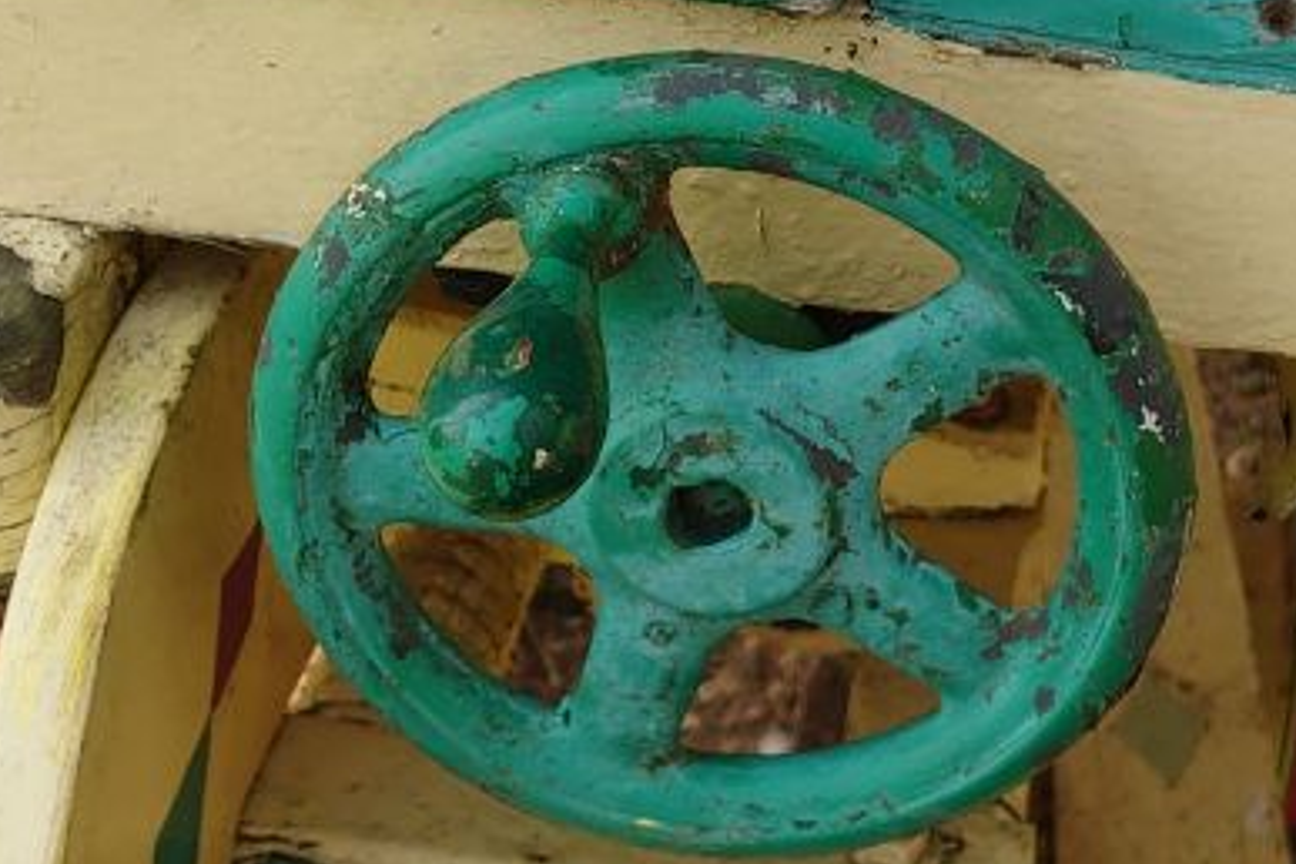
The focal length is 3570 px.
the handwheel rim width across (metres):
0.201
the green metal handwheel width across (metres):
0.203
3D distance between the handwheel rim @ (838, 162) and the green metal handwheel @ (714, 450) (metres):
0.073
